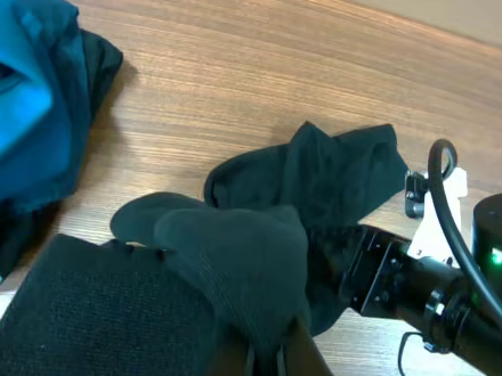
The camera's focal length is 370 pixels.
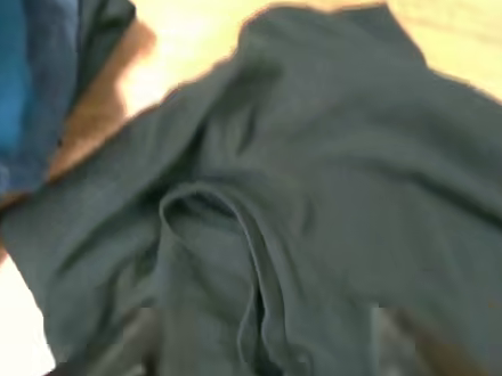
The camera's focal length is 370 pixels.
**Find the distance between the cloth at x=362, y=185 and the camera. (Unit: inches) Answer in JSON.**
{"result_in": 10.5}

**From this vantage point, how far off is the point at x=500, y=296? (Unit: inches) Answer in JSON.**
{"result_in": 9.6}

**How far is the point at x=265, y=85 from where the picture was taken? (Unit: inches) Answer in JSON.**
{"result_in": 11.4}

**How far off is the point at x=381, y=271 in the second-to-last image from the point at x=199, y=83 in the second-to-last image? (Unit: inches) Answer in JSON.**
{"result_in": 10.8}

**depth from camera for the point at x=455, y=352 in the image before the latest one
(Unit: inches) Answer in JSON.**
{"result_in": 9.5}

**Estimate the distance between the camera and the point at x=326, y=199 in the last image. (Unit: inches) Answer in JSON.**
{"result_in": 10.2}

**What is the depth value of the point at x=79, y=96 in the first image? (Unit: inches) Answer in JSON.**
{"result_in": 13.4}

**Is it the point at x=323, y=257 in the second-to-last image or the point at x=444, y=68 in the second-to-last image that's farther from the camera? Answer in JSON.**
{"result": "point at x=444, y=68 in the second-to-last image"}

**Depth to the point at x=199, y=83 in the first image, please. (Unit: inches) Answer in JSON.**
{"result_in": 16.4}

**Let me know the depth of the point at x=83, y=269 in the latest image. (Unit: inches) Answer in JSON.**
{"result_in": 9.0}

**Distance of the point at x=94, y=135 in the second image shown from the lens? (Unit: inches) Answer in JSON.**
{"result_in": 10.4}

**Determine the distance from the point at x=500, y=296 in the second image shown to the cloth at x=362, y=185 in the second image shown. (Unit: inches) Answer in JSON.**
{"result_in": 4.8}

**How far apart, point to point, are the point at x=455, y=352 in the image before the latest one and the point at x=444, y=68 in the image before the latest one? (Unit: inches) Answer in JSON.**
{"result_in": 15.8}

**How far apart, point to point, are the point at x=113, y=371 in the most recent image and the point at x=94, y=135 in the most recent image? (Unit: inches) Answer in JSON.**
{"result_in": 8.8}

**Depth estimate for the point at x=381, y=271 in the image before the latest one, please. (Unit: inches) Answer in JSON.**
{"result_in": 11.0}

